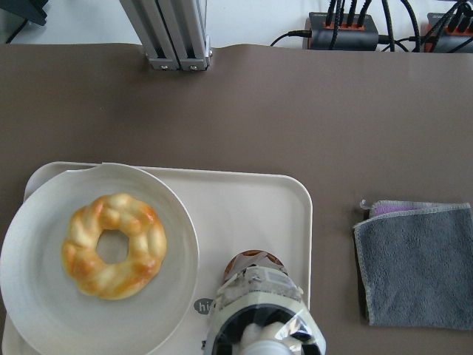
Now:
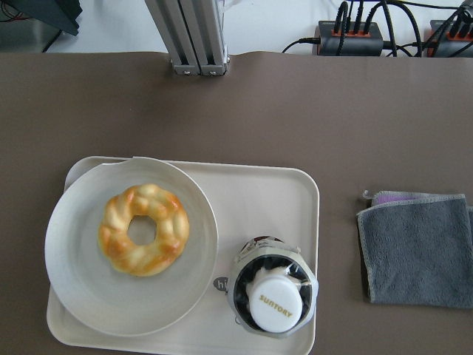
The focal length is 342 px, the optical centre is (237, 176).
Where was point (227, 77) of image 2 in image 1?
[209, 72]
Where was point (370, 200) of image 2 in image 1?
[368, 211]
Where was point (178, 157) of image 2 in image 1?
[155, 162]
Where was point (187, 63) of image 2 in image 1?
[164, 56]
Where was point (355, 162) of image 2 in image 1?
[352, 168]
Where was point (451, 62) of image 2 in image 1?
[455, 58]
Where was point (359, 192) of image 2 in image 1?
[355, 201]
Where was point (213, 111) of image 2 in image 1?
[194, 111]
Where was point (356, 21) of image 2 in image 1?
[350, 13]
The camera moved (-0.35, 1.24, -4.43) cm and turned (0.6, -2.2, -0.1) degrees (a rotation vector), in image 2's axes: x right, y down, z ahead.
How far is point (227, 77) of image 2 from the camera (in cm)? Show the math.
In image 1: (209, 72)
Lens distortion: small
Without the rotation = (209, 72) rotated by (-0.6, 2.2, 0.1) degrees = (222, 76)
Parallax in x = 222 − 227 = -5 px, too small to triangulate
Depth by eye ≈ 44.1 cm
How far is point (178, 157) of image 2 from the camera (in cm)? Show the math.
In image 1: (155, 162)
Lens distortion: small
Without the rotation = (155, 162) rotated by (-0.6, 2.2, 0.1) degrees = (169, 166)
Parallax in x = 169 − 178 = -9 px, too small to triangulate
Depth by eye ≈ 42.7 cm
